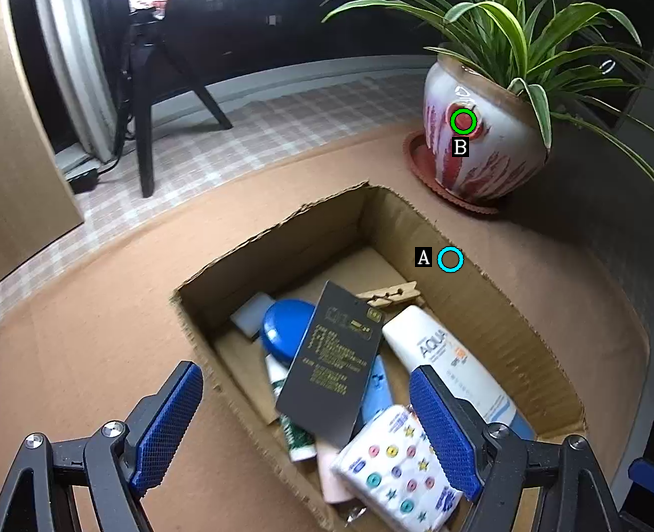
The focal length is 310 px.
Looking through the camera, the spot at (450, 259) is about 21.2 centimetres away.
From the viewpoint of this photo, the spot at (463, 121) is 23.9 centimetres away.
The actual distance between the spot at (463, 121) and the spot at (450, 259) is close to 13.4 centimetres.
